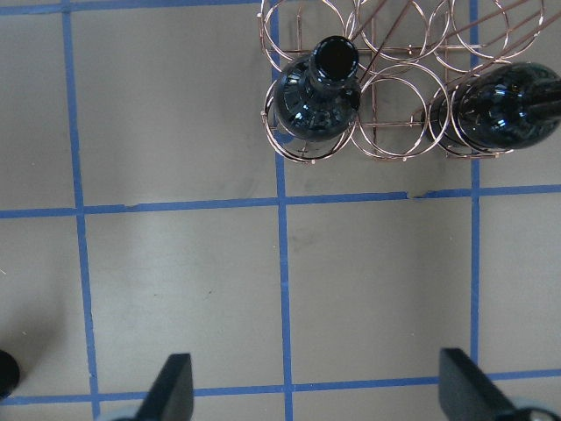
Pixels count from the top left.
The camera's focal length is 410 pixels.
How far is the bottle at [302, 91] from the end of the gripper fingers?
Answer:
My estimate: 205 millimeters.
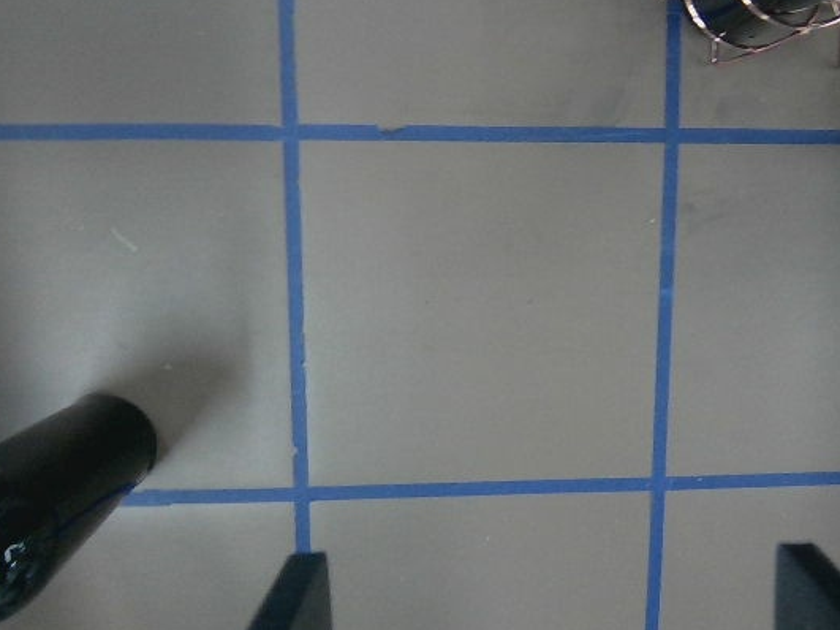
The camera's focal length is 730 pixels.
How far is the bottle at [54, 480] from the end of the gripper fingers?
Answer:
My estimate: 307 millimeters.
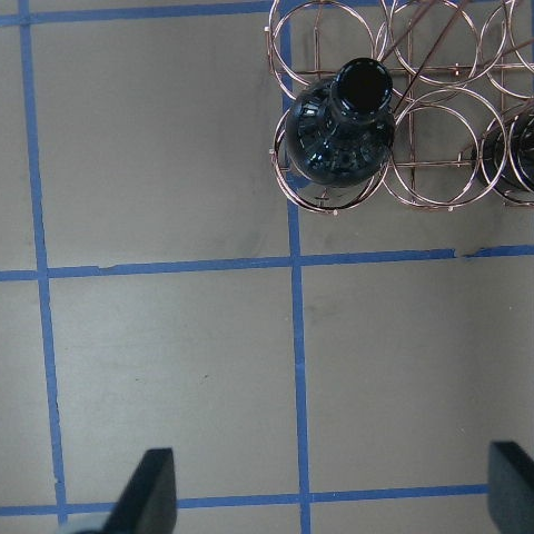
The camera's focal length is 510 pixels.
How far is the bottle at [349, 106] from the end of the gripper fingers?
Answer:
My estimate: 152 millimeters.
